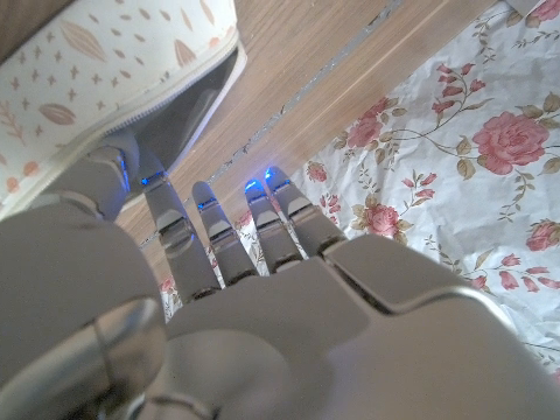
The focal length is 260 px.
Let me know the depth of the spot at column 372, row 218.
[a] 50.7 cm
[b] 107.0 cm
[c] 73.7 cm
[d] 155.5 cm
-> [a]
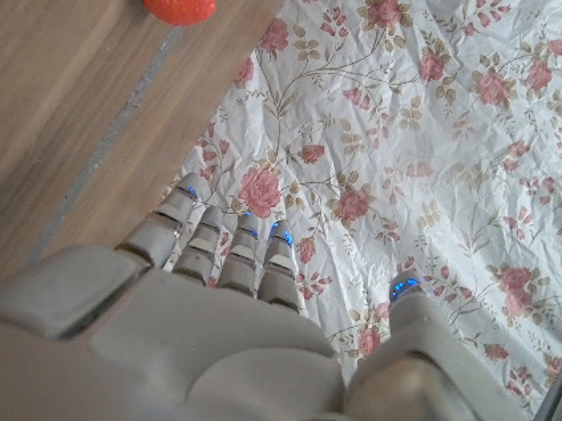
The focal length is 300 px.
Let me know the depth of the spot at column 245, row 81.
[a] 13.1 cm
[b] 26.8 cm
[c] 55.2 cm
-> [c]
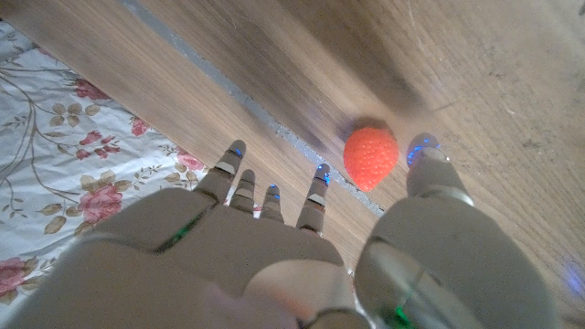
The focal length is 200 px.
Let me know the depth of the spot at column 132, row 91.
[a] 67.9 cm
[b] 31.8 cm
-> [b]
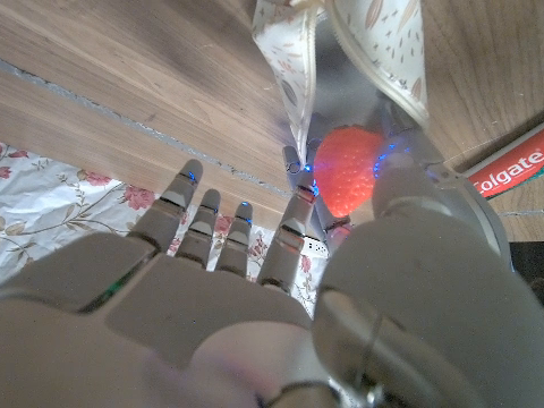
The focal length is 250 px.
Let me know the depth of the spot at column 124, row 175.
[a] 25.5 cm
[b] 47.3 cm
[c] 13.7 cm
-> [b]
